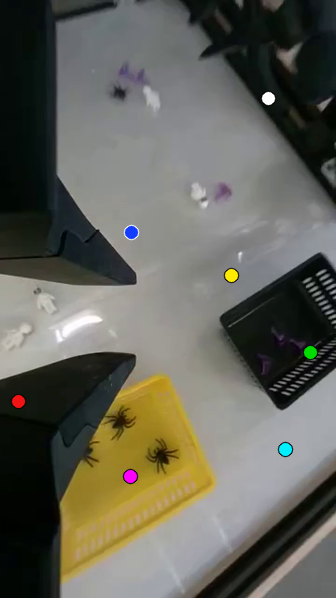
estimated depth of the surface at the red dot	7.3cm
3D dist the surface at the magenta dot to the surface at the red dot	28.6cm
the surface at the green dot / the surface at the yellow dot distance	13.5cm
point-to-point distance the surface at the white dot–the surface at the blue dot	30.3cm
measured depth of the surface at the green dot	37.4cm
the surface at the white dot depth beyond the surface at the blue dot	7.2cm
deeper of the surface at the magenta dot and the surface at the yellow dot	the surface at the yellow dot
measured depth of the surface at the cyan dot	34.7cm
